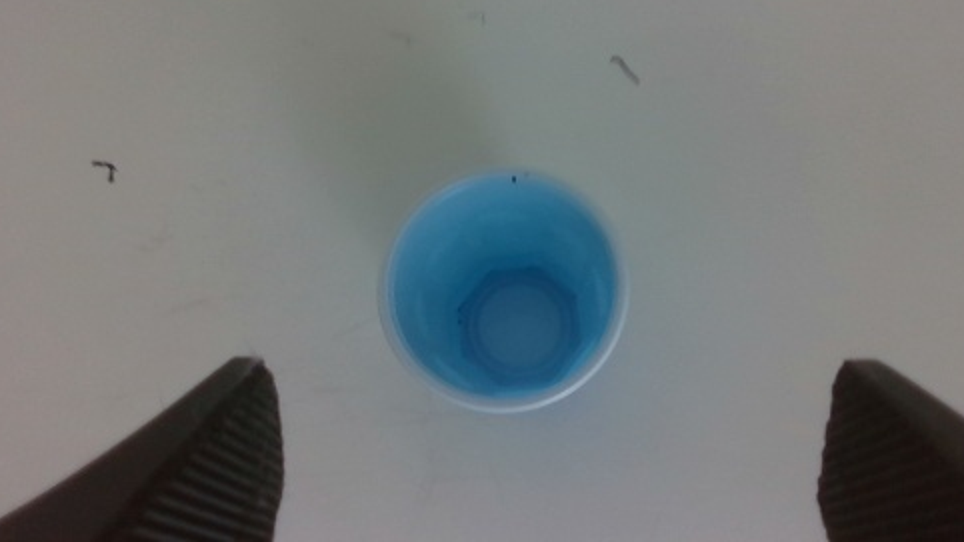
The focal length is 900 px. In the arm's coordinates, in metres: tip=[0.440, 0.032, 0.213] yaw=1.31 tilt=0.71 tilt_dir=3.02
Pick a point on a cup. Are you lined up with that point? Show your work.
Cup: at (507, 293)
Spot straight below the gripper: (597, 478)
Offset right in the picture ≈ -0.032 m
Offset up in the picture ≈ 0.064 m
Picture right, in the arm's axes = (cos(yaw), sin(yaw)) = (cos(1.31), sin(1.31)) = (0.258, 0.966)
Picture up, in the arm's axes = (-sin(yaw), cos(yaw)) = (-0.966, 0.258)
Move = offset right × picture right + offset up × picture up = -0.032 × (0.258, 0.966) + 0.064 × (-0.966, 0.258) = (-0.070, -0.014) m
Target = tip + move = (0.440, 0.032) + (-0.070, -0.014) = (0.370, 0.018) m
Distance to move = √((-0.070)² + (-0.014)²) = 0.071 m
Lined up (within 0.02 m)? 0.071 ≥ 0.02, so no
